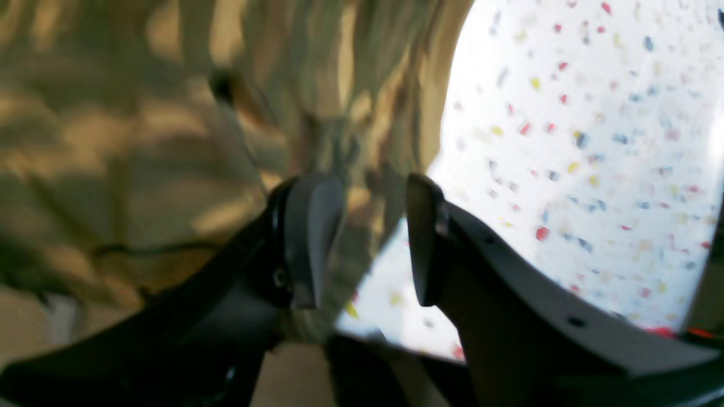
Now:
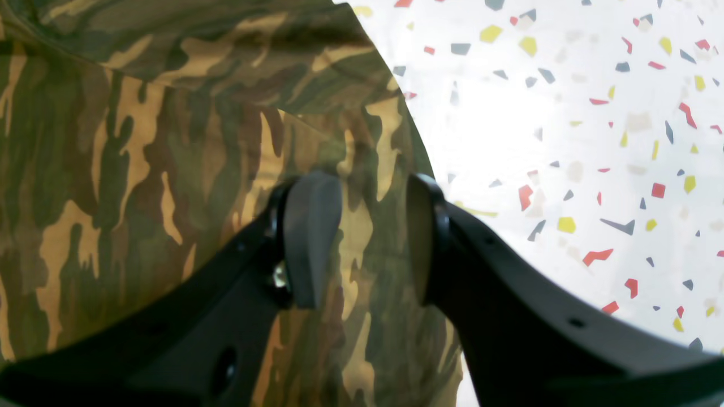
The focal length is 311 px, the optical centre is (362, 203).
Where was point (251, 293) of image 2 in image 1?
on the gripper
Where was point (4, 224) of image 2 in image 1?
out of view
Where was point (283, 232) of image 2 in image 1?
on the gripper
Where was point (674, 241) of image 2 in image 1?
out of view
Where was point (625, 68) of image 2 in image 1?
out of view
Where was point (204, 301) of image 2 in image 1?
on the gripper
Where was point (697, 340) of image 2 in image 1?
[649, 33]
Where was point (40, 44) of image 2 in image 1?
out of view
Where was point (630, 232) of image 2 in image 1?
out of view
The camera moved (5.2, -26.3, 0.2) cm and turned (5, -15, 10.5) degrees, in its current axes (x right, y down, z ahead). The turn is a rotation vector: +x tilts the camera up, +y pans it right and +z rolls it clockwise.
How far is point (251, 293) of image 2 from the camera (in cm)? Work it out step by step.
In image 1: it moves with the camera, so can't triangulate
Estimated depth ≈ 7.4 cm
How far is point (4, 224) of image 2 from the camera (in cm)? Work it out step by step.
In image 1: out of view, so can't triangulate
Estimated depth ≈ 17.3 cm
